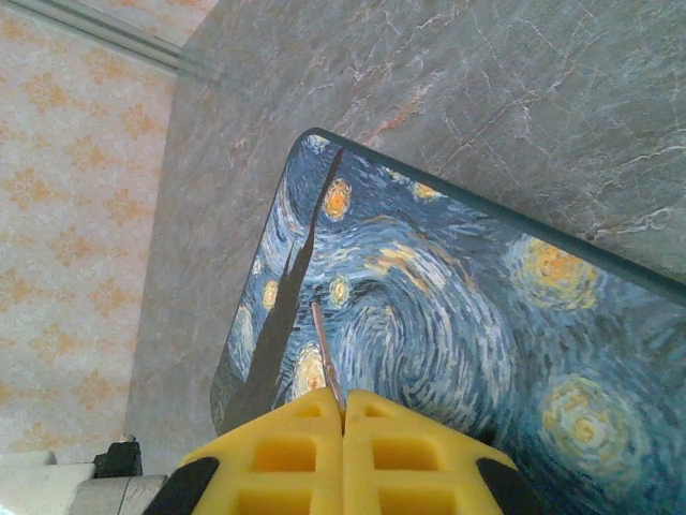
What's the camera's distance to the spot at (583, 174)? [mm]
about 143 mm

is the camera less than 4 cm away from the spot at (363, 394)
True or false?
false

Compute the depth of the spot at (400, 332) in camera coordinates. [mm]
about 104 mm

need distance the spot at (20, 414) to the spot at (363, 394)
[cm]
about 70.7 cm

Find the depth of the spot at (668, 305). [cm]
about 6.8 cm

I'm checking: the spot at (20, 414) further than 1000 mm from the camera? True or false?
false

